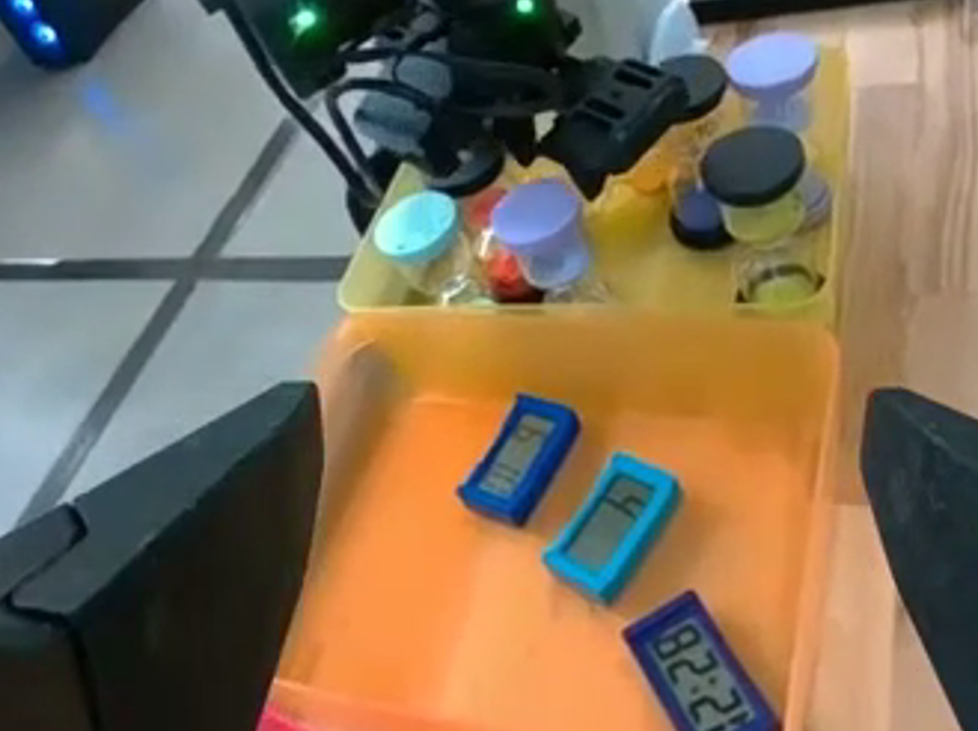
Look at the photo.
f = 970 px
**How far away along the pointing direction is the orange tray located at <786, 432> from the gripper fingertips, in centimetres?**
Close to 29.5 centimetres.

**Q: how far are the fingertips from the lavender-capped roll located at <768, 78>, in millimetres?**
Estimated at 390 millimetres.

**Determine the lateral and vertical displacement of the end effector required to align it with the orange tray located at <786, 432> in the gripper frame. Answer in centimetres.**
It's 11.0 centimetres right and 16.2 centimetres down in the gripper's frame.

